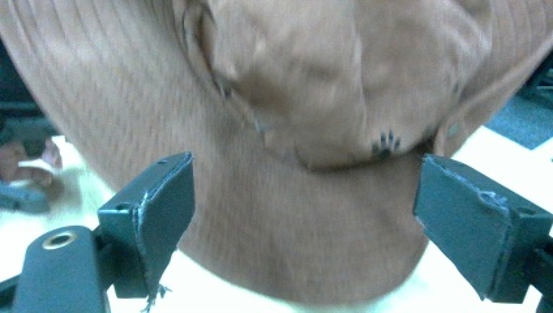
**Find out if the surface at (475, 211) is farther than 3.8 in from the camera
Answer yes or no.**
No.

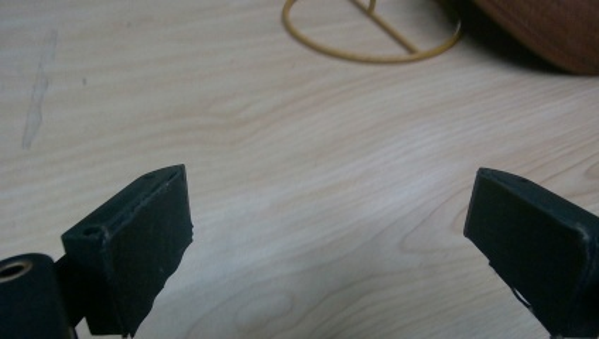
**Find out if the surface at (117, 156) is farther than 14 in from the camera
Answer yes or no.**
No.

